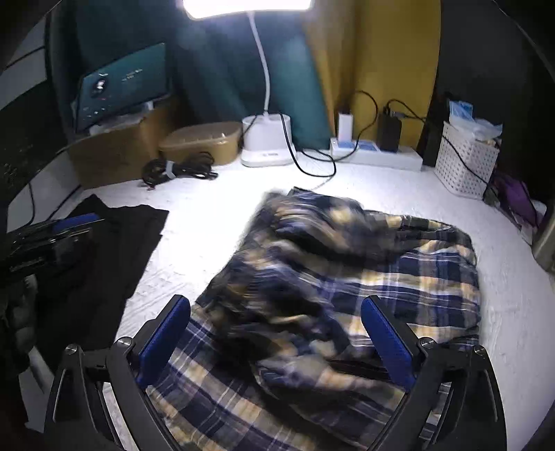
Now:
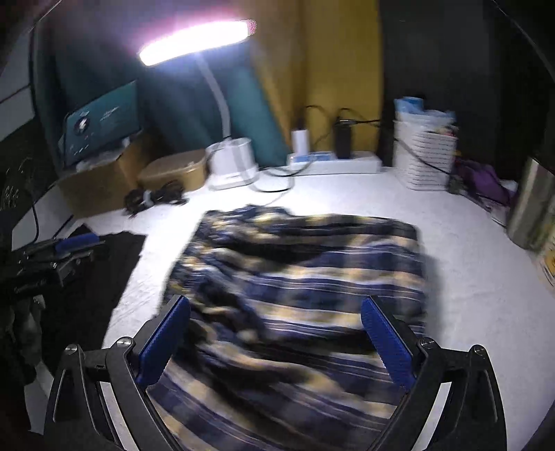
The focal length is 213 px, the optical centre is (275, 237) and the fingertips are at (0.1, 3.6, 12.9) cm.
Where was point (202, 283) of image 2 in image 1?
[268, 287]
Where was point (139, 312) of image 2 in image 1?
[159, 305]
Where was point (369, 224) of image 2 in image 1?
[436, 229]
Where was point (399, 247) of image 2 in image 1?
[461, 256]
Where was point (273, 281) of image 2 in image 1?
[344, 287]
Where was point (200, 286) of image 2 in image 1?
[267, 291]
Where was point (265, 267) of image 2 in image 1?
[331, 268]
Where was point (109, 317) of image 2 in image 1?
[123, 310]
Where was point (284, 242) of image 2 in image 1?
[358, 241]
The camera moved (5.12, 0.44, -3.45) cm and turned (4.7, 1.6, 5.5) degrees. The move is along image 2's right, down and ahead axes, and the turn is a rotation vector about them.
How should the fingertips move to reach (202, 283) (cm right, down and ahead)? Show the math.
Same point in image 1: (268, 287)
Lens distortion: small
Without the rotation = (268, 287) rotated by (-4.7, -1.6, -5.5) degrees = (268, 307)
Disparity in x = 268 - 202 = 66 px
Pixels from centre = 268 - 275 = -7 px
Depth = (focal length × move right - pixels from centre × move ahead) / disparity = (213 × 5.12 - (-7) × (-3.45)) / 66 = (1090.56 - 24.15) / 66 = 1066.41 / 66 = 16.2 cm
Right of the camera ≈ -5.9 cm
Down from the camera ≈ 3.7 cm
From the fingertips = (right, down, depth) - fingertips = (-5.9, 3.7, 16.2) - (0.1, 3.6, 12.9) = (-6.0, 0.1, 3.3) cm
Between the fingers? no
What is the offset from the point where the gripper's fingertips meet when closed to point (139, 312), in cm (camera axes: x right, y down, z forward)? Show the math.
Same point in image 1: (159, 305)
Lens distortion: too large to triangulate
Estimated depth ≈ 20.6 cm
Right of the camera ≈ -16.2 cm
Down from the camera ≈ 8.9 cm
From the fingertips = (right, down, depth) - fingertips = (-16.2, 8.9, 20.6) - (0.1, 3.6, 12.9) = (-16.3, 5.3, 7.7) cm
Between the fingers? no
